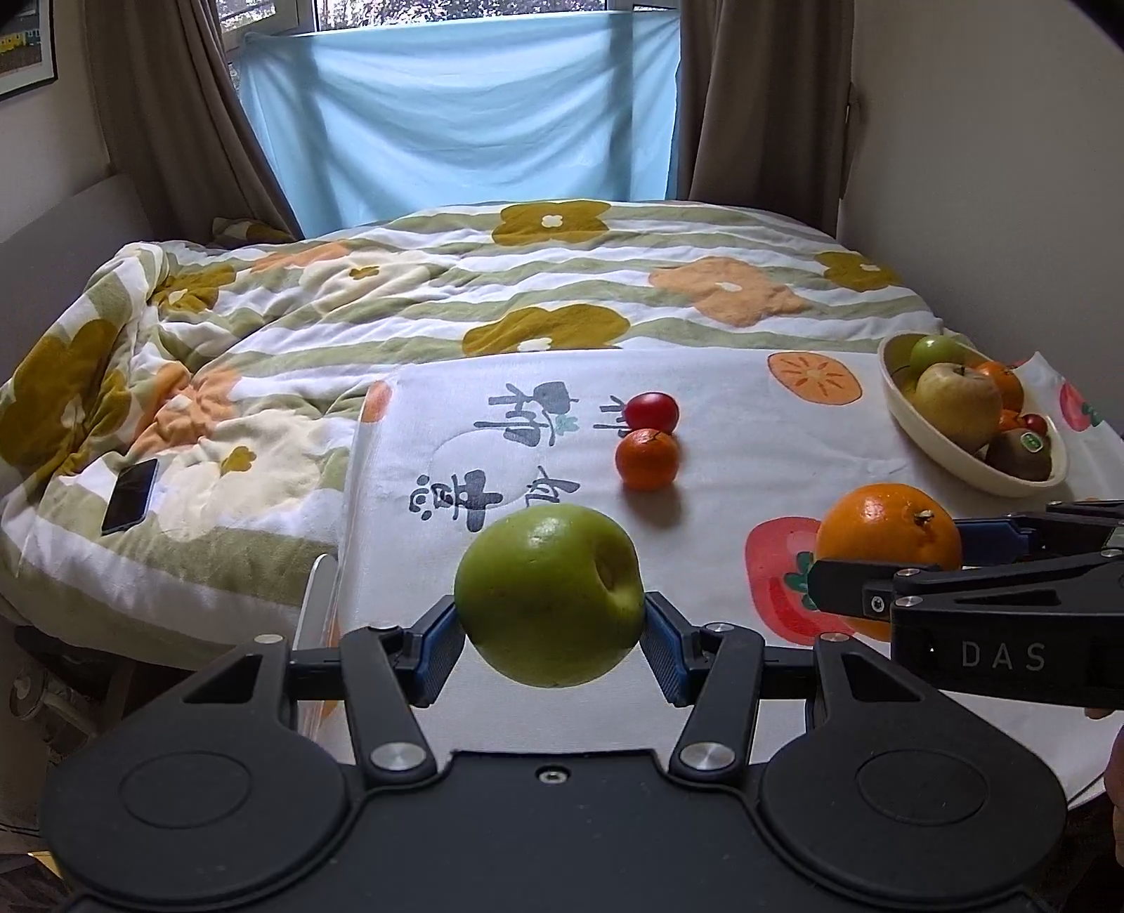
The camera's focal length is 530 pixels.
is the green apple near x=548, y=590 less than 30 millimetres across
No
Should the green apple near x=548, y=590 go down or up in the frame in order to reach the bowl near x=896, y=350?
Up
Imagine sliding the green apple near x=548, y=590 to where the red tomato near x=650, y=410 is: how far left/right, up/down and forward/back does it go, by the camera's axes? No need to be exact.
Right by 62 millimetres, then up by 72 millimetres, then forward by 201 millimetres
The bowl near x=896, y=350: which way does the red tomato near x=650, y=410 have to move to get there, right or left?
Right
